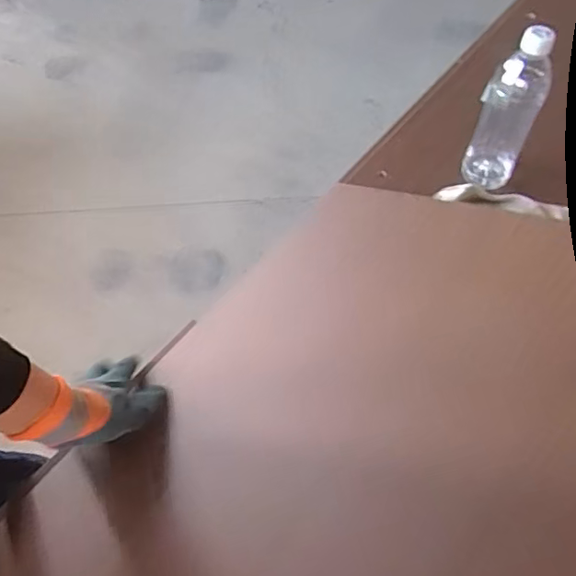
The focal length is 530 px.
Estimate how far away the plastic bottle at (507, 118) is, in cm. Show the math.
Edges: (546, 25), (473, 186)
Actual size ≈ 22.7 cm
Size in pixels = sqrt((546 - 473)^2 + (186 - 25)^2) = 177 px
Depth = focal length * actual size / size in pixels = 530 * 22.7 / 177 = 68.0 cm
